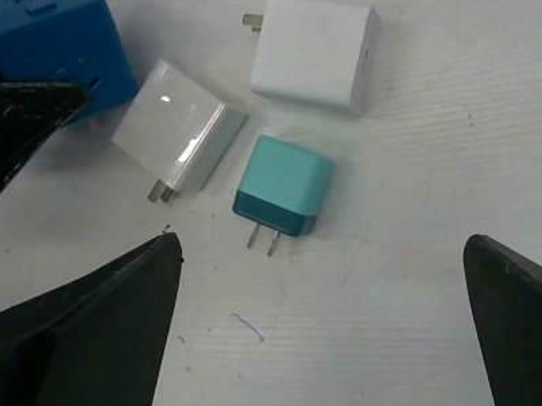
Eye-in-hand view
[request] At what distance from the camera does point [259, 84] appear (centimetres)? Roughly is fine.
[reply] It's 27 cm away.
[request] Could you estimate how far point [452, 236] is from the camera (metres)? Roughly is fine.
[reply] The depth is 0.27 m.
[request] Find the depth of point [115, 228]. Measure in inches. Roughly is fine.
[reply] I'd estimate 13 in.
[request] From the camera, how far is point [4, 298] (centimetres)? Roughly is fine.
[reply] It's 37 cm away.
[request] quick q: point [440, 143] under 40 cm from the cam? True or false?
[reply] True
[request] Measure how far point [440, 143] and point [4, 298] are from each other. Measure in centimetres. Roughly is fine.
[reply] Around 30 cm.
